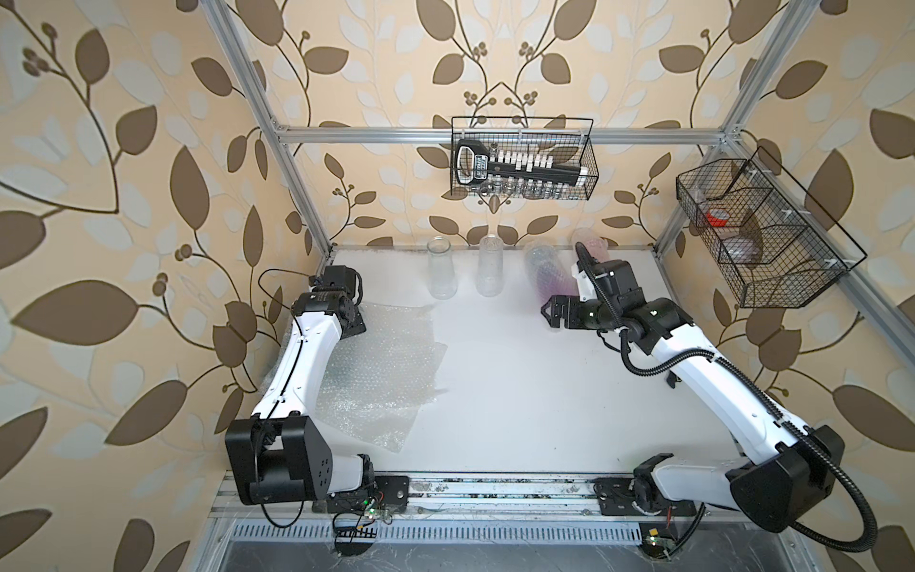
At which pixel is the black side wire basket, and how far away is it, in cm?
(754, 220), 81.6 cm
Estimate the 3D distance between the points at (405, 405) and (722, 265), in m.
0.796
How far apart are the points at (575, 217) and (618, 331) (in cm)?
69.9
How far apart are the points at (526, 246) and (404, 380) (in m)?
0.560
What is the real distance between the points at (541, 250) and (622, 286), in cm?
52.5
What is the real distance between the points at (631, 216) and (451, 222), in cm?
60.0
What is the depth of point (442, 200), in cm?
111.5
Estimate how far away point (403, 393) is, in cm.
88.8
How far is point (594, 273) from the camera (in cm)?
60.1
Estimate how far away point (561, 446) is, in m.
0.819
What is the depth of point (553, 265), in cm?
105.4
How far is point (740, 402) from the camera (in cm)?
43.8
